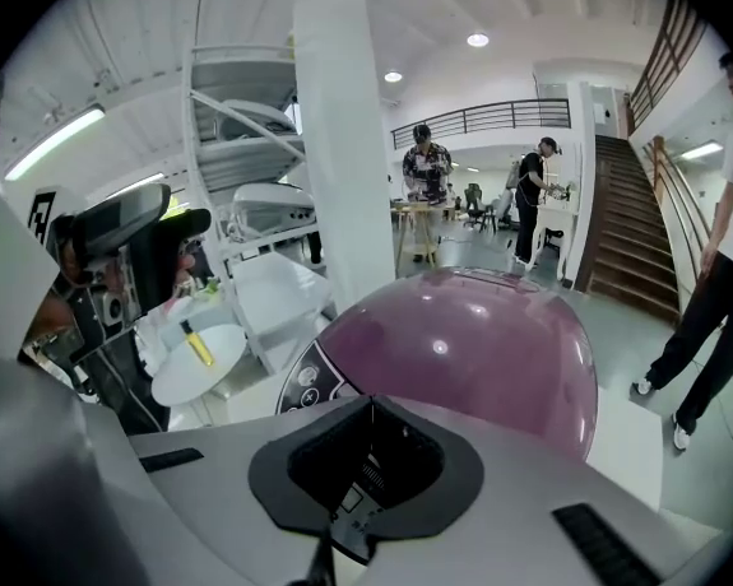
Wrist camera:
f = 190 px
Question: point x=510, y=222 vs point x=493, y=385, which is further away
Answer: Point x=510, y=222

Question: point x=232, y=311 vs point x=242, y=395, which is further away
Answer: Point x=232, y=311

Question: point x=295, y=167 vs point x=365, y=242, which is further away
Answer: Point x=295, y=167

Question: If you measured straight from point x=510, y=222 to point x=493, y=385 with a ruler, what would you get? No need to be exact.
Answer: 566 centimeters

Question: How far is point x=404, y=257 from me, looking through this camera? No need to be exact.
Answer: 260 centimeters

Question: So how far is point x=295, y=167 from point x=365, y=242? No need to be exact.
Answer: 87 centimeters

